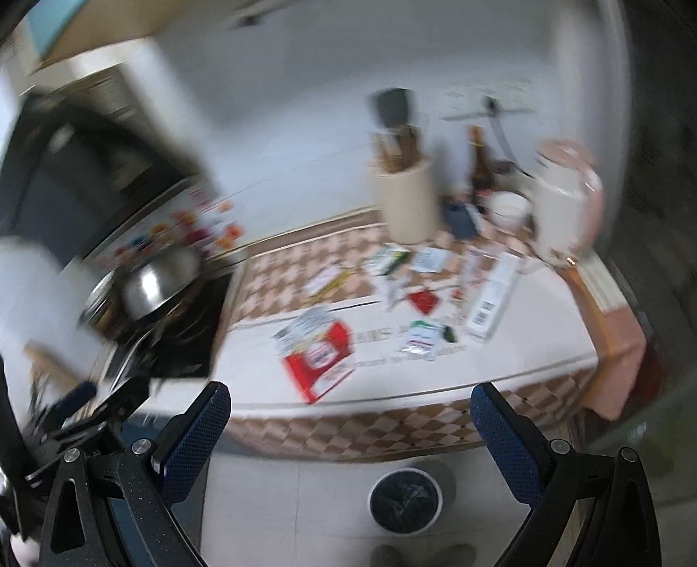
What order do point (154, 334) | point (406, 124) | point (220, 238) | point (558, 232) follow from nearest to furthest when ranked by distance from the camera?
point (558, 232), point (406, 124), point (154, 334), point (220, 238)

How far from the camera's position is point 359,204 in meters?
0.831

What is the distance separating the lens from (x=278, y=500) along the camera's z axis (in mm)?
1045

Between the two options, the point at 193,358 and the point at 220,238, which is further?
the point at 220,238

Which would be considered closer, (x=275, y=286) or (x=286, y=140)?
(x=286, y=140)

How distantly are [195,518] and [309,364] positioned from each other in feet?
4.447

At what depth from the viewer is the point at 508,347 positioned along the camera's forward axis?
44.2 centimetres

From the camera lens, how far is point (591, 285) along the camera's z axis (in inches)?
17.27

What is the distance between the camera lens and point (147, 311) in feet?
2.179

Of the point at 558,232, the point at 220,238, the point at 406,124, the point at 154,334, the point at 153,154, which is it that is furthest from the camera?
the point at 220,238

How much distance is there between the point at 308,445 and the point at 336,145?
2.533 ft

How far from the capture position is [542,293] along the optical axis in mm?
480

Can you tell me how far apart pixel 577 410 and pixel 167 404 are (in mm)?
1079

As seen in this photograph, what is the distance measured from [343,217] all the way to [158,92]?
2.337ft

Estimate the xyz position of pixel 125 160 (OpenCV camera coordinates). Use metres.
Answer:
(-0.647, -0.370, 0.590)

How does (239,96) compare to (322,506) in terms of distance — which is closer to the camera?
(239,96)

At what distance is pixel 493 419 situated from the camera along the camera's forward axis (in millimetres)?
91

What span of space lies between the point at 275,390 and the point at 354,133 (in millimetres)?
645

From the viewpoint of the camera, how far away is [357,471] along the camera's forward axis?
1.055 meters

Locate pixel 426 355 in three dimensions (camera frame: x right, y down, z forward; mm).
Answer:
(141, 129, 493)

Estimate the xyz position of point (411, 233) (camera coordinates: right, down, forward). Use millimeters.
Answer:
(157, -126, 703)

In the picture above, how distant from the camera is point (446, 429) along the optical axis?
1.636ft

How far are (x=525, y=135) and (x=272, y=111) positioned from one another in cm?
67.9
